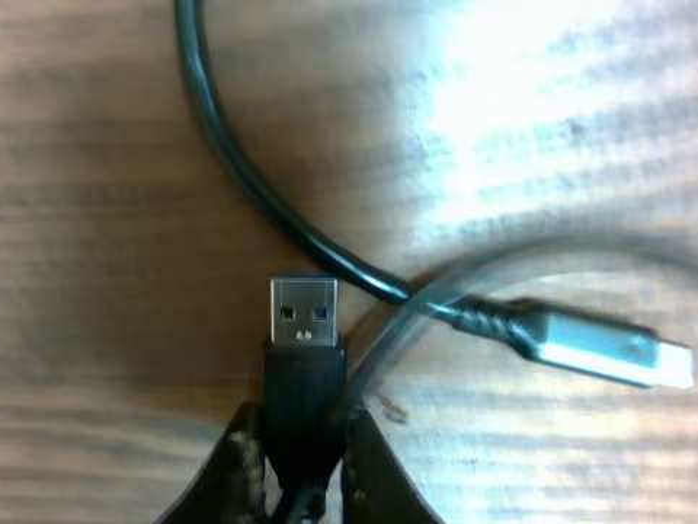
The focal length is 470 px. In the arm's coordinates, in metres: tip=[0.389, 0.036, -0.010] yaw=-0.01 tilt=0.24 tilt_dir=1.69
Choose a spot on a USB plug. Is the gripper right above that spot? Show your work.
USB plug: pixel (301, 316)
Where the gripper would land: (309, 430)
Offset right in the image ≈ -0.002 m
Offset up in the image ≈ 0.026 m
Image right, in the arm's axes = (cos(yaw), sin(yaw)) = (cos(-0.01), sin(-0.01)) = (1.000, -0.010)
Image up, in the arm's axes = (-sin(yaw), cos(yaw)) = (0.010, 1.000)
Move = offset right · image right + offset up · image up = -0.002 · (1.000, -0.010) + 0.026 · (0.010, 1.000) = (-0.002, 0.026) m
Goal = tip + move = (0.389, 0.036) + (-0.002, 0.026) = (0.387, 0.062) m
Length of the move = √((-0.002)² + 0.026²) = 0.026 m
Lined up (within 0.02 m)? 0.026 ≥ 0.02, so no
